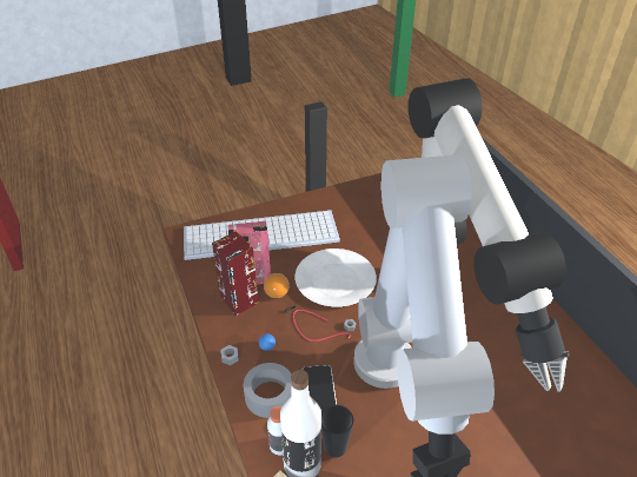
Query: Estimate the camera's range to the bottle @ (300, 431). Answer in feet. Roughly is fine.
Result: Approximately 4 ft
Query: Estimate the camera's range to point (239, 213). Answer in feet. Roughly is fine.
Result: Approximately 6 ft
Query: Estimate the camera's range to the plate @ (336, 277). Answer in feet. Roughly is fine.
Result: Approximately 5 ft
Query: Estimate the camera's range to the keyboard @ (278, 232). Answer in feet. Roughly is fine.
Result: Approximately 6 ft
